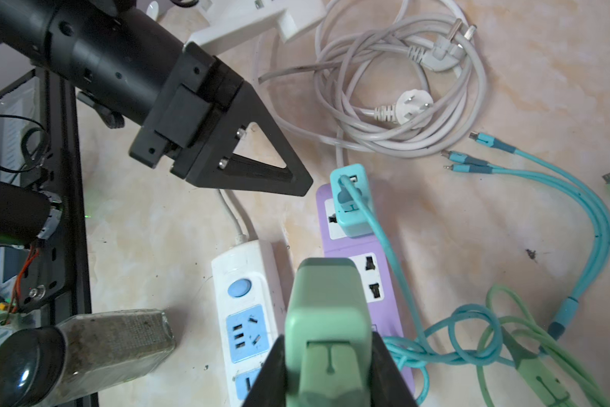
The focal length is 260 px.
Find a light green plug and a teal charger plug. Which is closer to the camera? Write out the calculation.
Light green plug: pixel (329, 322), depth ≈ 7.5 cm
Teal charger plug: pixel (352, 219), depth ≈ 17.0 cm
Depths: 7.5 < 17.0
Closer: light green plug
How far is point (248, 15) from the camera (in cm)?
15.3
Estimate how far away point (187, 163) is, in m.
0.155
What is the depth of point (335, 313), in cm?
7.6
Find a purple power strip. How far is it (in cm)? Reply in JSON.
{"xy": [339, 247], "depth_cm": 21.2}
